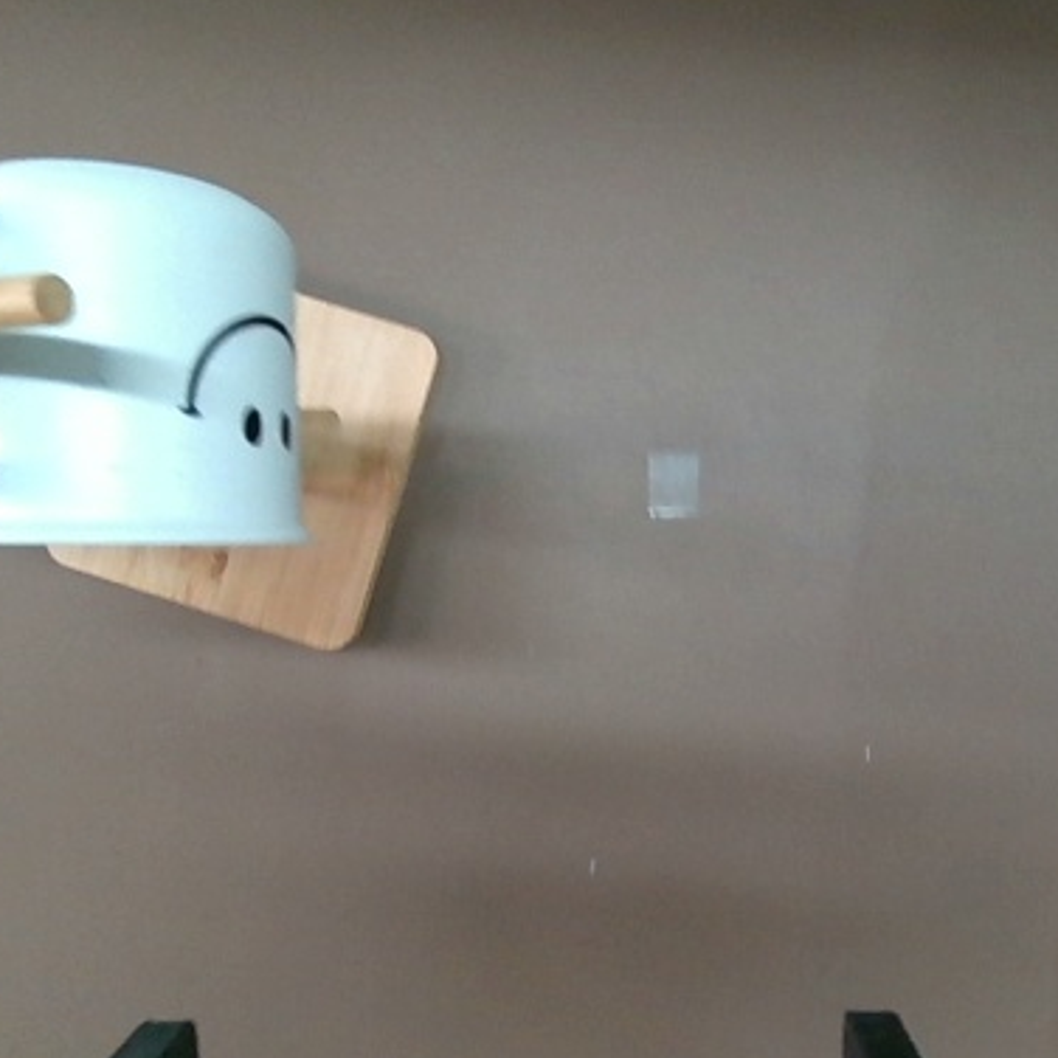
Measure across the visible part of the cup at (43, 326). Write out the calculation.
Physical size ≈ 8.6 cm
Endpoints: (43, 161), (43, 544)
Size in the image = 544 − 161 = 383 px
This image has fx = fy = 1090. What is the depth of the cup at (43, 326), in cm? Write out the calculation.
Distance = focal length × physical size ÷ size in the image = 1090 × 8.6 ÷ 383 = 24.5 cm
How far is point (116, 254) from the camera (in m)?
0.246
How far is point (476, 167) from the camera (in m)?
0.523
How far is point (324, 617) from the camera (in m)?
0.534
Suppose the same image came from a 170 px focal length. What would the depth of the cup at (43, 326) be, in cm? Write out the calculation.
Distance = focal length × physical size ÷ size in the image = 170 × 8.6 ÷ 383 = 3.8 cm
